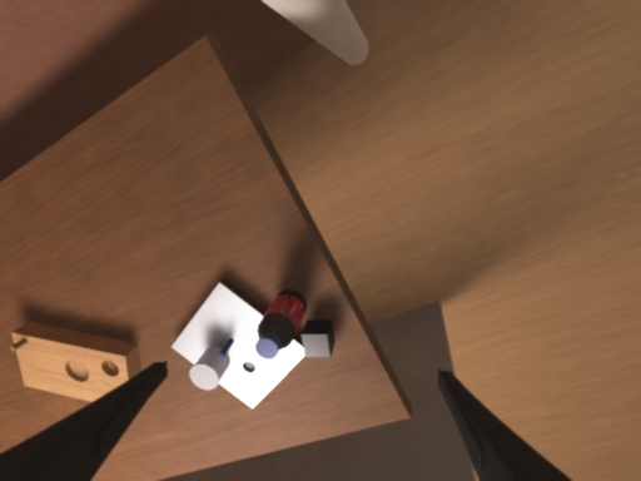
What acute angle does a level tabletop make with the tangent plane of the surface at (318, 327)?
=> 89°
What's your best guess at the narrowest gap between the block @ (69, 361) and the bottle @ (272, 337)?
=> 27 centimeters
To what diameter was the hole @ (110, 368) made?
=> 3 centimeters
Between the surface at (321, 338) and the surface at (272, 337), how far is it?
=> 9 centimeters
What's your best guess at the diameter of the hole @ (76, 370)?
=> 5 centimeters
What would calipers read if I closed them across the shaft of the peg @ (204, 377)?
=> 5 centimeters
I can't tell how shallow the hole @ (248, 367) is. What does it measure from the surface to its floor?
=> 1 centimeter
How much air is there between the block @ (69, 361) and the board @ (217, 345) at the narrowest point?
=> 8 centimeters
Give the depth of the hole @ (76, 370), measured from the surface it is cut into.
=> 1 centimeter
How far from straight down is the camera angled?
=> 23°
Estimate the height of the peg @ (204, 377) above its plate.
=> 4 centimeters
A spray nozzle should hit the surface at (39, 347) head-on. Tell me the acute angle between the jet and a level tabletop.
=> 90°
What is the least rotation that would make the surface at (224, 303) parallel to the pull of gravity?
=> 90°
